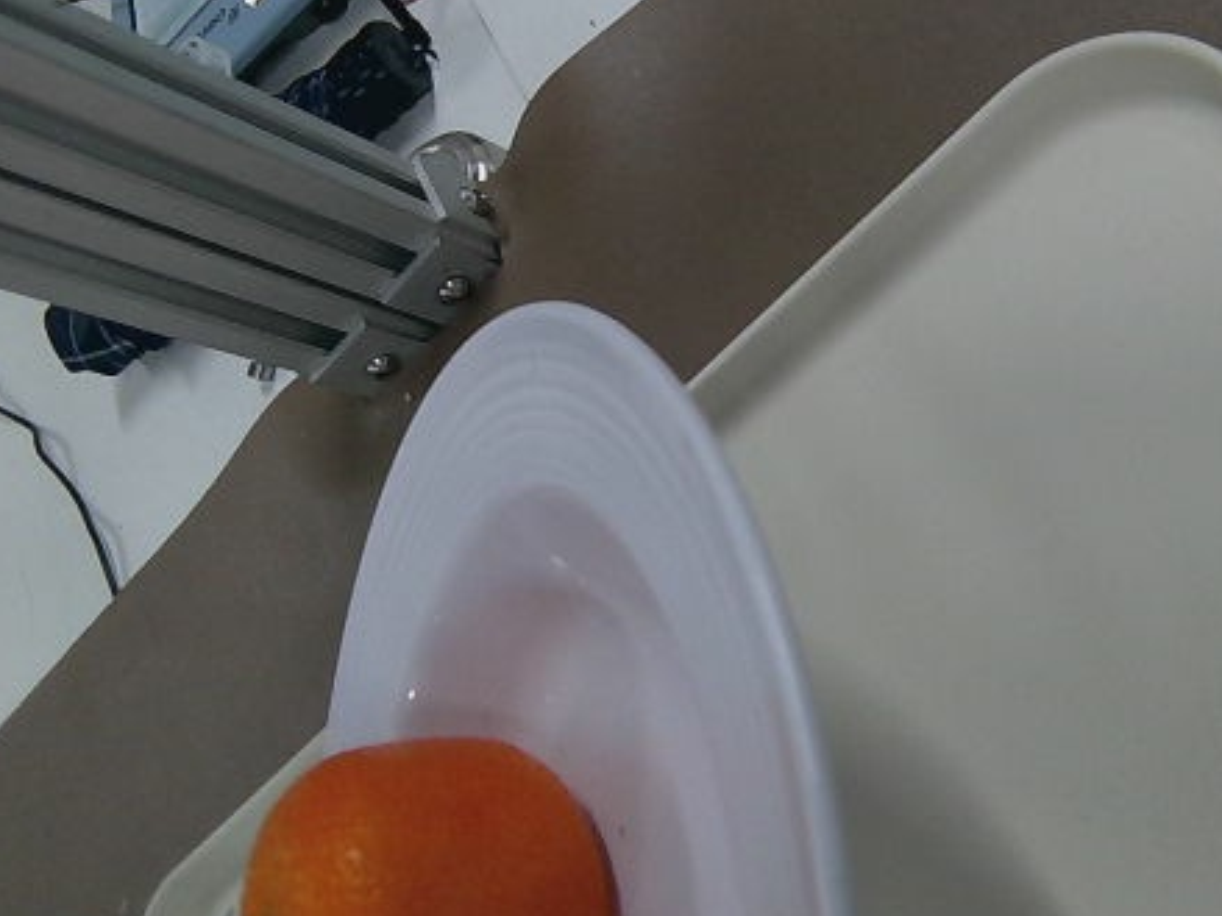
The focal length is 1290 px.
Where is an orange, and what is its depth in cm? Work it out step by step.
Location: (424, 892)
Opposite edges: (243, 888), (616, 888)
Span in pixels = 616 - 243 = 373 px
True span ≈ 5.9 cm
Depth = focal length * true span / span in pixels = 1290 * 5.9 / 373 = 20.4 cm
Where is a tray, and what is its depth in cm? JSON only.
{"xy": [1128, 538], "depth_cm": 23.8}
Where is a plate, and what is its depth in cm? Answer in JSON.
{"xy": [597, 625], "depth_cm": 21.6}
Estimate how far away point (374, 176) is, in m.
0.344
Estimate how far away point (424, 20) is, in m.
0.597
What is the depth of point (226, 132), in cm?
29.5
